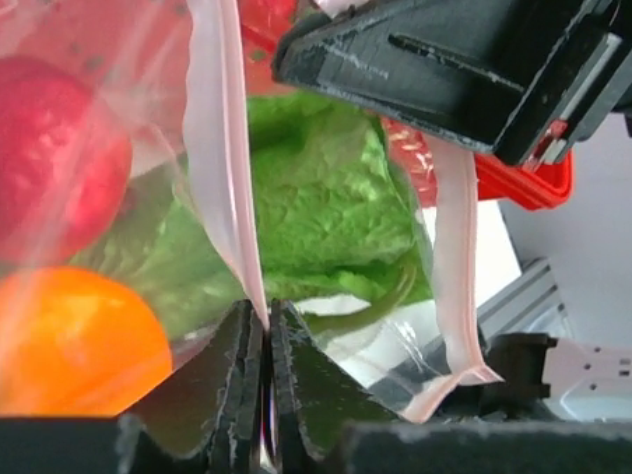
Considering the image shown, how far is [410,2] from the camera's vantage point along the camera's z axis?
174 mm

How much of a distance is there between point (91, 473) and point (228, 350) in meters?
0.074

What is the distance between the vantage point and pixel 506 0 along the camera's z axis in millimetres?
186

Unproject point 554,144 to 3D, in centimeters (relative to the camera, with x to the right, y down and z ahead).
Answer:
(7.8, -3.0, 20.0)

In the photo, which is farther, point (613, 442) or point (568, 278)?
point (568, 278)

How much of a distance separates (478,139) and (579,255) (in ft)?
2.400

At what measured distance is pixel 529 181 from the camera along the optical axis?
0.421 meters

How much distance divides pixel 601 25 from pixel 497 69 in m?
0.032

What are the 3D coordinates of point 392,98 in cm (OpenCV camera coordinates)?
(2.4, -4.5, 19.6)

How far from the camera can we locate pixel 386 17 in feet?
0.576

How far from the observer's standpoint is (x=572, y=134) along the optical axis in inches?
7.80

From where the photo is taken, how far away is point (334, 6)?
17.9cm

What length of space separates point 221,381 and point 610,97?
164 mm

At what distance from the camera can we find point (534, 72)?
192mm

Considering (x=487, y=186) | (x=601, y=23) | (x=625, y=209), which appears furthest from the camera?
(x=625, y=209)

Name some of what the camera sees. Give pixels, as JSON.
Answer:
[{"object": "round red fruit", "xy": [23, 155]}, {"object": "pink zipper", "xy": [225, 148]}]

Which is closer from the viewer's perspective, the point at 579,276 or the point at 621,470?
the point at 621,470

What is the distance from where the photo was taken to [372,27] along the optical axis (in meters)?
0.178
